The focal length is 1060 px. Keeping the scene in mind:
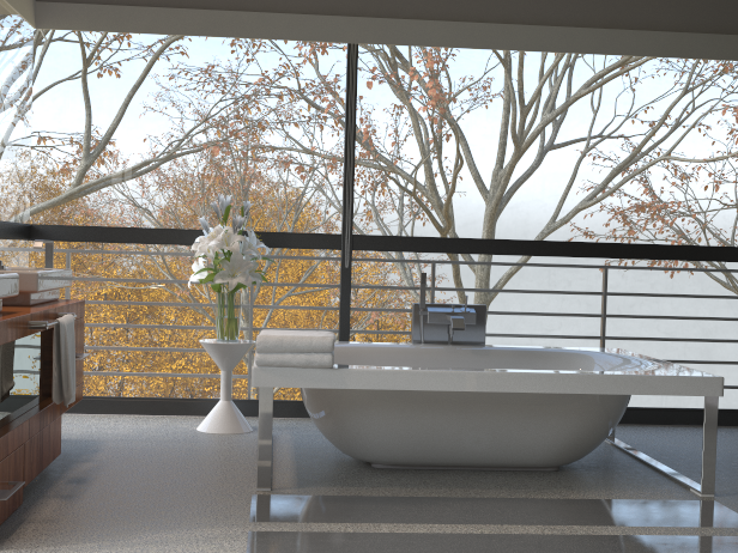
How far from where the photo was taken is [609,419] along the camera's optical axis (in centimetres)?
473

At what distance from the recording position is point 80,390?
506 centimetres

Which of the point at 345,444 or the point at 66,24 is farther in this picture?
the point at 66,24

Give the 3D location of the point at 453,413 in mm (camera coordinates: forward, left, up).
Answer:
(4577, -364, -592)

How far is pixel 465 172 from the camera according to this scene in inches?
312

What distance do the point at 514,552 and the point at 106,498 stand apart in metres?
1.59

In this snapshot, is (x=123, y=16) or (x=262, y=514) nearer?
(x=262, y=514)

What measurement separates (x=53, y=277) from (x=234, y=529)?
161 centimetres

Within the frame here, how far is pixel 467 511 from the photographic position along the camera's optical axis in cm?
404

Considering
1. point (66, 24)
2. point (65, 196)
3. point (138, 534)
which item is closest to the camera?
point (138, 534)

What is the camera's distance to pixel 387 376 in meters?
4.30

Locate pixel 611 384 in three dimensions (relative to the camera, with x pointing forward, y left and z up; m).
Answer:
(4.39, -1.00, -0.45)

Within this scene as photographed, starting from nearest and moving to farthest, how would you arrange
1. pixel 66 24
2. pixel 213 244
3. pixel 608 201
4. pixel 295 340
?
pixel 295 340
pixel 213 244
pixel 66 24
pixel 608 201

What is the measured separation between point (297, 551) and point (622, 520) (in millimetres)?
1308

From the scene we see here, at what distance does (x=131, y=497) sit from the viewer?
4.09 metres

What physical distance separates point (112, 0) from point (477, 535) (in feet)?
12.6

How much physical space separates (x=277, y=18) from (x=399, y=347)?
6.74 feet

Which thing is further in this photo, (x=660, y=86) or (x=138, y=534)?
(x=660, y=86)

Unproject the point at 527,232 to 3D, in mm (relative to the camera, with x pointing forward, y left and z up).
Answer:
(7961, -1186, 326)

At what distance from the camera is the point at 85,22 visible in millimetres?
5994

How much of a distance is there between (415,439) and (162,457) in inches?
46.8

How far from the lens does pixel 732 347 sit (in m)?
8.32

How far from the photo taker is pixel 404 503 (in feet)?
13.6
